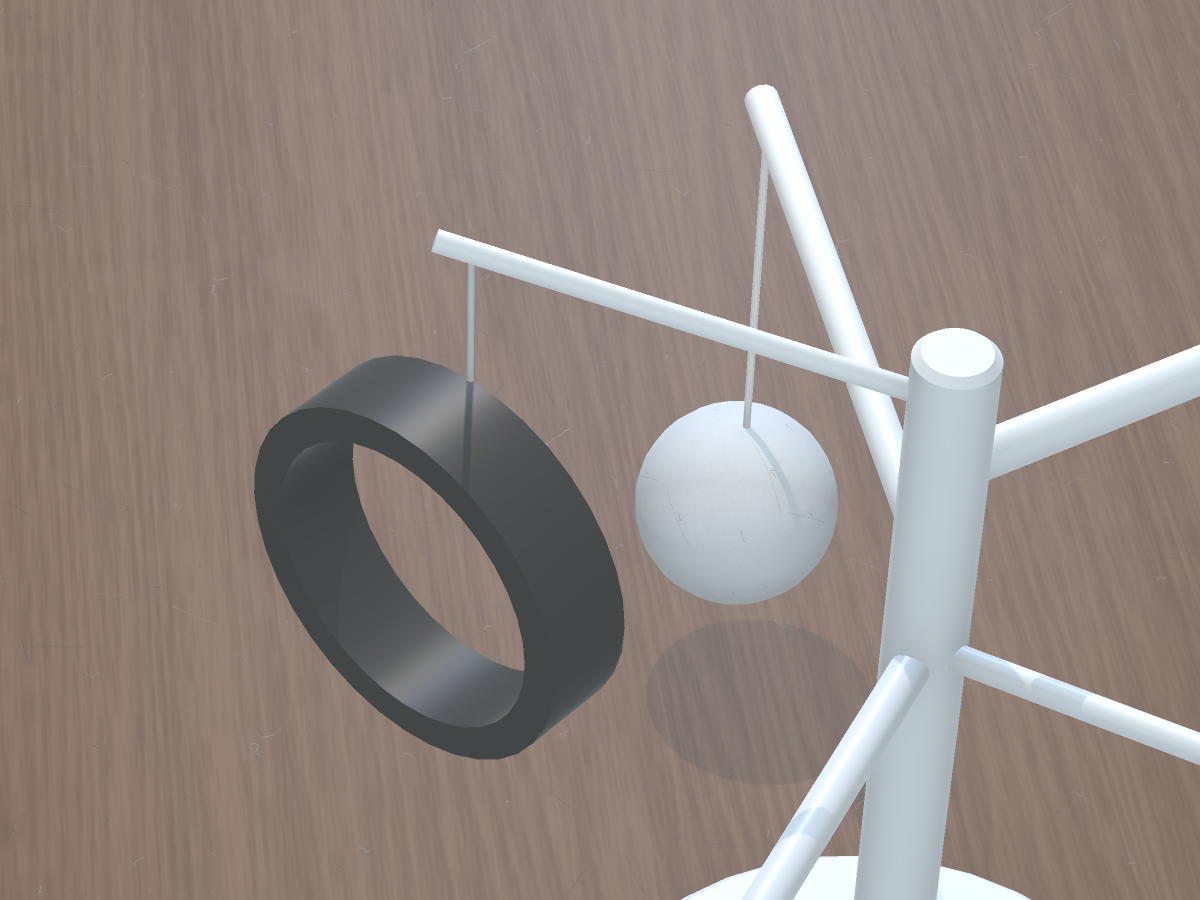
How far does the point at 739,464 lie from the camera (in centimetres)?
113.5

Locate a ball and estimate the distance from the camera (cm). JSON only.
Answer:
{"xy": [736, 503], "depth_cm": 113.2}

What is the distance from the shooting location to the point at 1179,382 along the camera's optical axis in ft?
3.12

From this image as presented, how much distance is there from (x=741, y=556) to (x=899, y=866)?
0.499ft

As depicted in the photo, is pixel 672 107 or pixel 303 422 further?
pixel 672 107

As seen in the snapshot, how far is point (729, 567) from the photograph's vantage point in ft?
3.73

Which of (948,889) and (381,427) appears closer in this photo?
(381,427)

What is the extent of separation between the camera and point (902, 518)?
93.5cm

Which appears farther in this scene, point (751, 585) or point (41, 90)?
point (41, 90)

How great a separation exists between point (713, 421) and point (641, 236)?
0.21 metres

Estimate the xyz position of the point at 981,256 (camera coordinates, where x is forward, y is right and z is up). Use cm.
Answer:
(134.4, 12.3, 6.3)

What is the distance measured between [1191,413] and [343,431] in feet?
1.42

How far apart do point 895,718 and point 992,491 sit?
1.066 ft

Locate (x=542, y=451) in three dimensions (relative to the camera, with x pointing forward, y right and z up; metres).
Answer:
(0.921, -0.013, 0.000)

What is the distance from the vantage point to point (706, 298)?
1.32 metres

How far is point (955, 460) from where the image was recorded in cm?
91.6

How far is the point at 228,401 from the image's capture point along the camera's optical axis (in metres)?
1.28

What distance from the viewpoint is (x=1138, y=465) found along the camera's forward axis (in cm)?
127.2
